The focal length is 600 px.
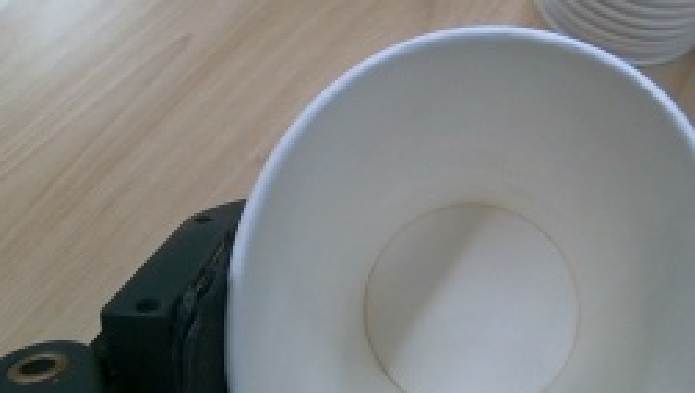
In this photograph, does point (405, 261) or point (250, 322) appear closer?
point (250, 322)

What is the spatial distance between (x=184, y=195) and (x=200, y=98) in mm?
39

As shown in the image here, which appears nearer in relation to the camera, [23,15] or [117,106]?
[117,106]

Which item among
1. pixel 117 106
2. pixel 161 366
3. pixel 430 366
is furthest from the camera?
pixel 117 106

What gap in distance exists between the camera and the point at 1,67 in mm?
234

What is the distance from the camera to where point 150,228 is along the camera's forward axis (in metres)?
0.203

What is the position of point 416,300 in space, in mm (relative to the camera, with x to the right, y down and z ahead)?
(15, 23, 131)

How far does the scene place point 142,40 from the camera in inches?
9.37

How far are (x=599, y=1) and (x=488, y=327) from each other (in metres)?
0.141

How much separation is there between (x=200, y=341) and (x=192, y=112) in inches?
6.28

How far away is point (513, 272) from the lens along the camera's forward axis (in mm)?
124

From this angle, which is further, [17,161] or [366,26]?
[366,26]

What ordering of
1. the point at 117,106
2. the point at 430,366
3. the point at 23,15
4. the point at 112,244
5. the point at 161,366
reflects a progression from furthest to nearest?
the point at 23,15 > the point at 117,106 > the point at 112,244 > the point at 430,366 > the point at 161,366

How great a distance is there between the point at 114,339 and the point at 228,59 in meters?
0.177

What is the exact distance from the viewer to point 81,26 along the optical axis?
24.1 centimetres

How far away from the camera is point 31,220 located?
0.674 ft

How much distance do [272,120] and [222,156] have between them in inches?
0.87

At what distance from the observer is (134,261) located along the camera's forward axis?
0.197 m

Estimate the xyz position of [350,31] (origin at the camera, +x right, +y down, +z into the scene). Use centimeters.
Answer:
(0.2, -6.3, 23.7)

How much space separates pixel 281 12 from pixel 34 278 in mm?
130

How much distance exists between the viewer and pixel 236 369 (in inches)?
3.14

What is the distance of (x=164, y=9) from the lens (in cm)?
24.4

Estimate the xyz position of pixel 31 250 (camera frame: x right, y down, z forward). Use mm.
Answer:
(-101, 18, 200)
